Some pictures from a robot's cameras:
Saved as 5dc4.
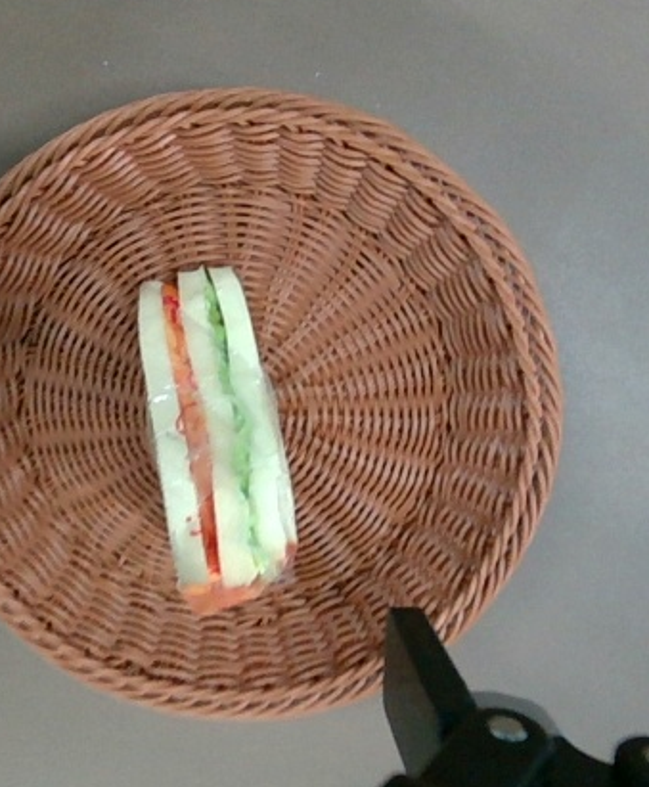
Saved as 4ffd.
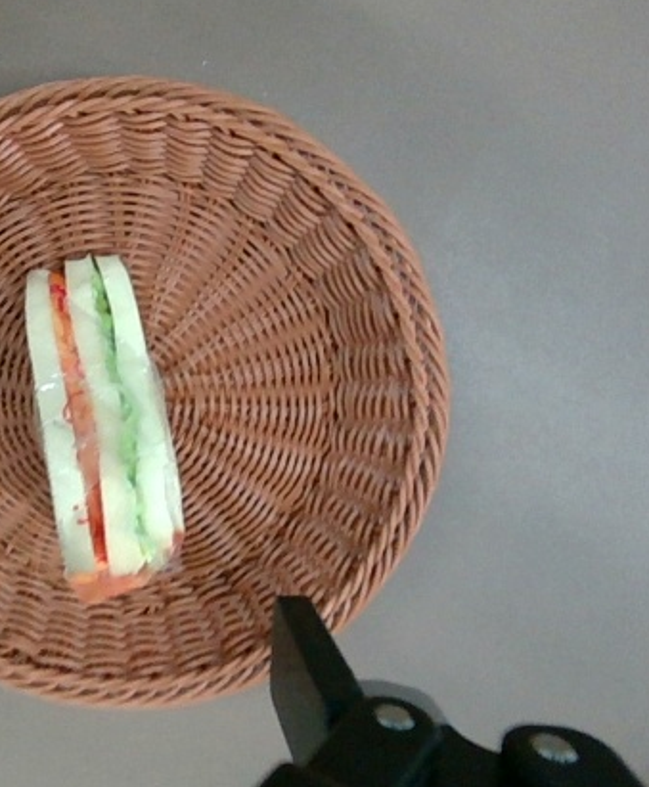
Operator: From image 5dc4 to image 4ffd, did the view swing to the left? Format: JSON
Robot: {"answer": "no"}
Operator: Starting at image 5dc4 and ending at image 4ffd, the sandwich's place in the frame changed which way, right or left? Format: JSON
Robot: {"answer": "left"}
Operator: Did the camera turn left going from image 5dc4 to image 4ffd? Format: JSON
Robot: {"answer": "no"}
